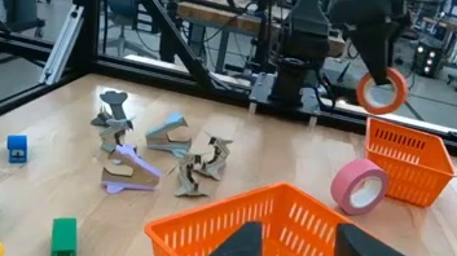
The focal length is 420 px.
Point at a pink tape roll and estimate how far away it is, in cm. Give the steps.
Pixel: (361, 179)
Edges: (339, 205), (377, 167)
Apparent size = sqrt((377 - 339)^2 + (205 - 167)^2) = 54 px
True size ≈ 5.9 cm
Depth = focal length * true size / apparent size = 420 * 5.9 / 54 = 45.9 cm
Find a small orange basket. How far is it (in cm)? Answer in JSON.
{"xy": [408, 144], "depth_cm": 62.6}
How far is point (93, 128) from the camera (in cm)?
53.2
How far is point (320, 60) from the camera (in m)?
0.703
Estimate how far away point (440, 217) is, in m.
0.515
